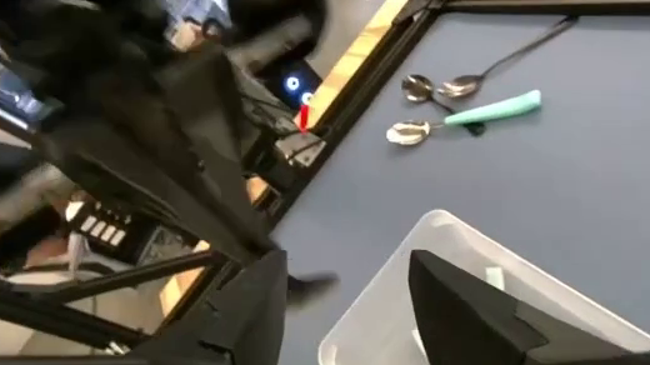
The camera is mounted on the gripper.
Prompt: How far is the light blue handle at (509,109) displaced sideways from the gripper fingers? Roughly is fine.
Response: 199 mm to the right

Prompt: If the hand keeps moving straight where it points, how far until the fingertips are level with the light blue handle at (509,109)? Roughly is fine.
Response: 363 mm

